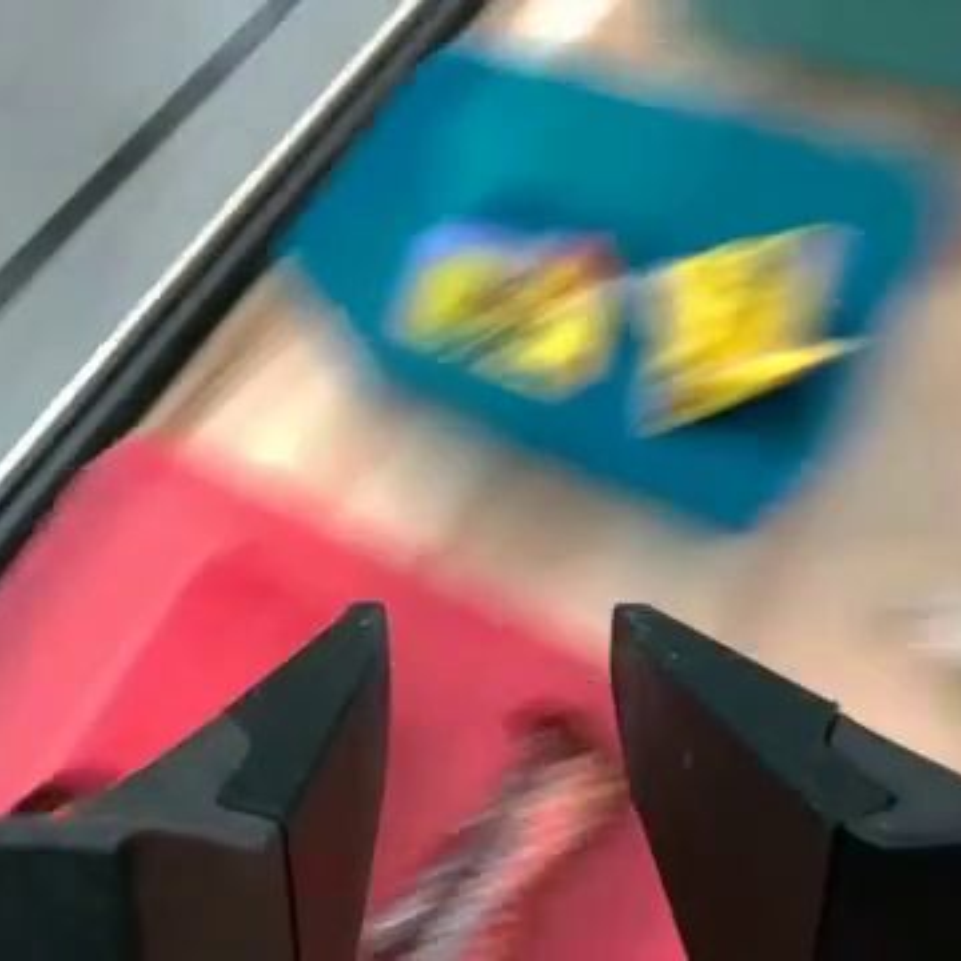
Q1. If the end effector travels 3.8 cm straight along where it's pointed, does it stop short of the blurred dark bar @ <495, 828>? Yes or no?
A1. yes

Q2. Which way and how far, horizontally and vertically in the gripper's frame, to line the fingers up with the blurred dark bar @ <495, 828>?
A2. right: 0.9 cm, then down: 11.1 cm

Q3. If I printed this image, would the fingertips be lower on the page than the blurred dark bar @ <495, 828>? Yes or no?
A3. no

